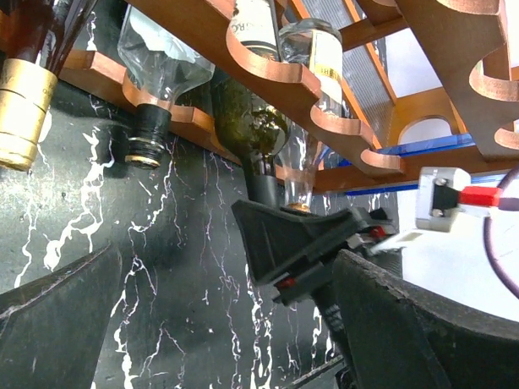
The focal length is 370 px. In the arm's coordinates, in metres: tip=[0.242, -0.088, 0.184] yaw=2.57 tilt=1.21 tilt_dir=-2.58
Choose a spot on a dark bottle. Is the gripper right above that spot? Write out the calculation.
Dark bottle: pixel (252, 126)
Going straight down, the gripper lands at: (48, 252)
Error right in the picture ≈ 0.128 m
Error up in the picture ≈ 0.107 m
Picture right, in the arm's axes = (cos(yaw), sin(yaw)) = (cos(2.57), sin(2.57)) = (-0.841, 0.541)
Picture up, in the arm's axes = (-sin(yaw), cos(yaw)) = (-0.541, -0.841)
Move = error right · picture right + error up · picture up = 0.128 · (-0.841, 0.541) + 0.107 · (-0.541, -0.841) = (-0.166, -0.021) m
Target = tip + move = (0.242, -0.088) + (-0.166, -0.021) = (0.076, -0.109) m
Length of the move = √((-0.166)² + (-0.021)²) = 0.167 m
Lined up (within 0.02 m)? 0.167 ≥ 0.02, so no
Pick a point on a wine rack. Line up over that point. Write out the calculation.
Wine rack: pixel (478, 103)
Going straight down, the gripper lands at: (48, 252)
Error right in the picture ≈ 0.179 m
Error up in the picture ≈ 0.101 m
Picture right, in the arm's axes = (cos(yaw), sin(yaw)) = (cos(2.57), sin(2.57)) = (-0.841, 0.541)
Picture up, in the arm's axes = (-sin(yaw), cos(yaw)) = (-0.541, -0.841)
Move = error right · picture right + error up · picture up = 0.179 · (-0.841, 0.541) + 0.101 · (-0.541, -0.841) = (-0.205, 0.012) m
Target = tip + move = (0.242, -0.088) + (-0.205, 0.012) = (0.037, -0.076) m
Length of the move = √((-0.205)² + 0.012²) = 0.205 m
Lined up to begin with (within 0.02 m)? 0.205 ≥ 0.02, so no
